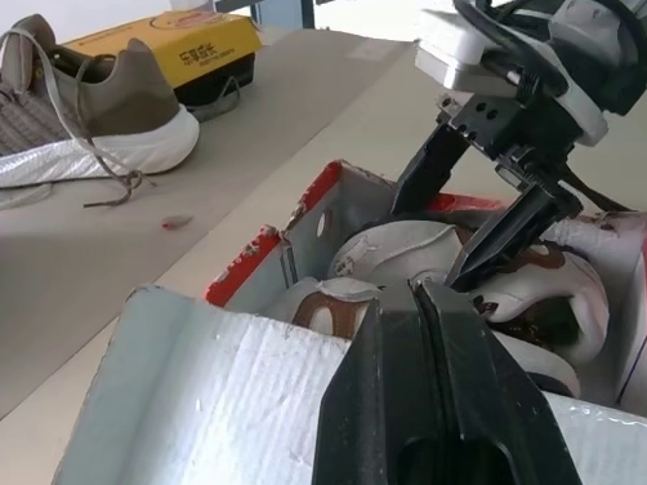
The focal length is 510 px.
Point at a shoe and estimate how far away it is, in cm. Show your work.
Position in the image: (545, 298)
Edge pixels: (496, 274), (608, 325)
Size in pixels = √((608 - 496)² + (325 - 274)²) = 123 px
True size ≈ 5.8 cm
Distance = focal length × true size / size in pixels = 510 × 5.8 / 123 = 24.0 cm
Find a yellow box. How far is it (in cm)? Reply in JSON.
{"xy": [193, 43], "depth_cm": 47.9}
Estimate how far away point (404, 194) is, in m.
0.286
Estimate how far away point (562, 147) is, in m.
0.232
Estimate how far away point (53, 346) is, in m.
0.284
